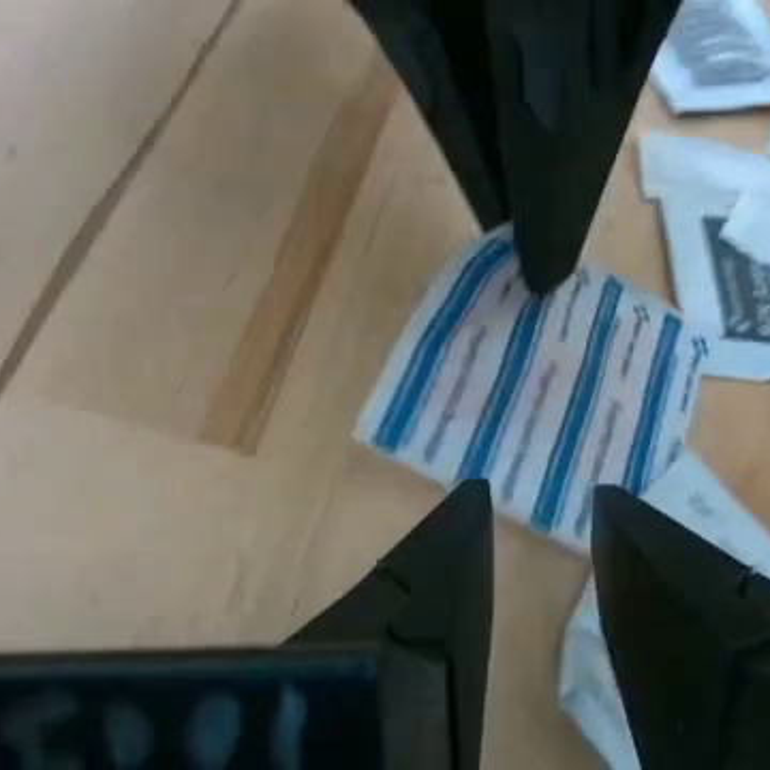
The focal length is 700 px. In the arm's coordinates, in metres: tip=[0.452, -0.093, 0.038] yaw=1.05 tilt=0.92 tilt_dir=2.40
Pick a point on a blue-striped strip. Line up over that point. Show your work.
Blue-striped strip: at (552, 493)
Going straight down, the gripper lands at: (513, 548)
Gap right in the image ≈ 0.007 m
Gap up in the image ≈ 0.011 m
Image right, in the arm's axes = (cos(yaw), sin(yaw)) = (cos(1.05), sin(1.05)) = (0.498, 0.867)
Image up, in the arm's axes = (-sin(yaw), cos(yaw)) = (-0.867, 0.498)
Move = gap right × image right + gap up × image up = 0.007 × (0.498, 0.867) + 0.011 × (-0.867, 0.498) = (-0.006, 0.012) m
New position = tip + move = (0.452, -0.093) + (-0.006, 0.012) = (0.446, -0.081) m
Length of the move = √((-0.006)² + 0.012²) = 0.013 m
Lined up to begin with (within 0.02 m)? 0.013 < 0.02, so yes
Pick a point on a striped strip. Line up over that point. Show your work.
Striped strip: at (661, 364)
Going straight down, the gripper lands at: (513, 548)
Gap right in the image ≈ 0.033 m
Gap up in the image ≈ 0.042 m
Image right, in the arm's axes = (cos(yaw), sin(yaw)) = (cos(1.05), sin(1.05)) = (0.498, 0.867)
Image up, in the arm's axes = (-sin(yaw), cos(yaw)) = (-0.867, 0.498)
Move = gap right × image right + gap up × image up = 0.033 × (0.498, 0.867) + 0.042 × (-0.867, 0.498) = (-0.020, 0.050) m
New position = tip + move = (0.452, -0.093) + (-0.020, 0.050) = (0.432, -0.043) m
Length of the move = √((-0.020)² + 0.050²) = 0.054 m
Lined up to begin with (within 0.02 m)? 0.054 ≥ 0.02, so no
